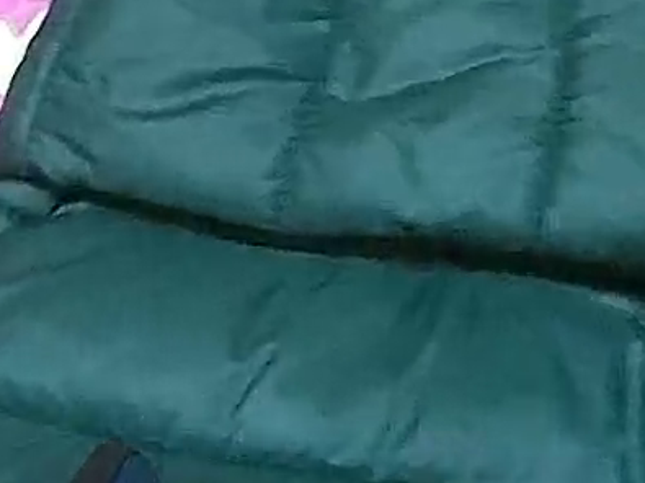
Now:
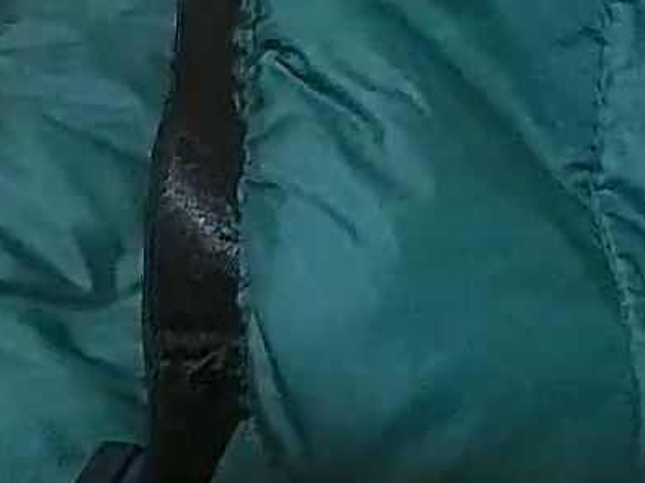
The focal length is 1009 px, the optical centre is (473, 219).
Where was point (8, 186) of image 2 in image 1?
out of view
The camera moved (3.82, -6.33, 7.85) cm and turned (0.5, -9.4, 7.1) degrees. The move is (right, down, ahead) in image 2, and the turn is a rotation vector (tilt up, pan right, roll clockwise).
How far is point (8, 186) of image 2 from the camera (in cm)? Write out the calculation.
Same point in image 1: out of view, so can't triangulate
Depth ≈ 12.9 cm
